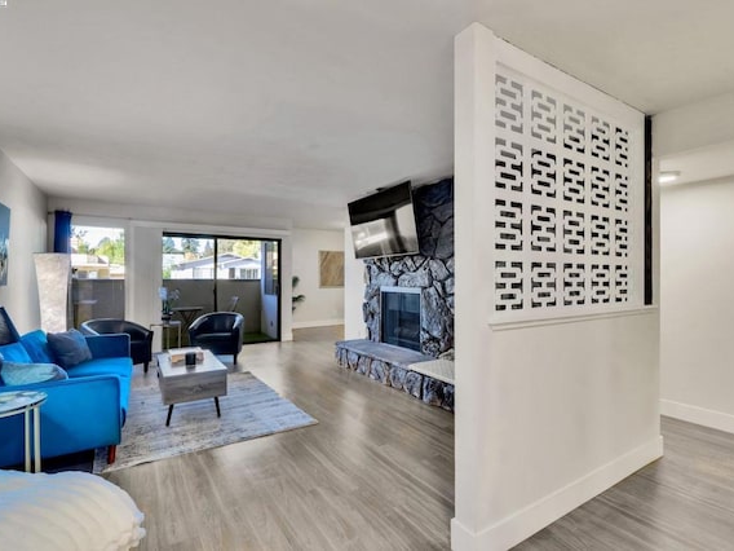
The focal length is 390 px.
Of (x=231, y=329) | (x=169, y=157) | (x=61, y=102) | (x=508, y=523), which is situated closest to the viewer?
(x=508, y=523)

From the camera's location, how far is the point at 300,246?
358 inches

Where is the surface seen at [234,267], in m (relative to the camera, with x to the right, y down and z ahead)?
(-2.47, -0.16, 7.35)

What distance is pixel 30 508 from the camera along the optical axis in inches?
47.1

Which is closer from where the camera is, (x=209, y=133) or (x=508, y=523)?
(x=508, y=523)

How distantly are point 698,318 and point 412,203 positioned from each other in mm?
2974

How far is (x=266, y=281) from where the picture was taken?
7681 millimetres

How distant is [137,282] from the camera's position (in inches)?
248

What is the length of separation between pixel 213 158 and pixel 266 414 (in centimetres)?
247

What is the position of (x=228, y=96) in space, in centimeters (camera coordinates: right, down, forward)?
(-88, -114, 250)

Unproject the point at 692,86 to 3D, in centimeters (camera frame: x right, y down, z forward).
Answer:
(193, -112, 225)

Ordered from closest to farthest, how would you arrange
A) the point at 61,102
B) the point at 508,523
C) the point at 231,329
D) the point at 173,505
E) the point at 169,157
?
the point at 508,523 → the point at 173,505 → the point at 61,102 → the point at 169,157 → the point at 231,329

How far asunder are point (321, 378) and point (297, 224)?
14.9ft

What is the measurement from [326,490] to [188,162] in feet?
10.8

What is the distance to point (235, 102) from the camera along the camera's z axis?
2590 millimetres

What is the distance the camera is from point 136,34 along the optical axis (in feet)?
6.14

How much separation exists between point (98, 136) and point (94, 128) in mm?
189

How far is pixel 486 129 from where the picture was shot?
70.2 inches

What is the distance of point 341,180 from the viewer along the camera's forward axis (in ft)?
15.1

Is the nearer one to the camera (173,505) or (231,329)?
(173,505)

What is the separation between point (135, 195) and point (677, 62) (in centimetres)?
614

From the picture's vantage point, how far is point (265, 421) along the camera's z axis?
11.1ft
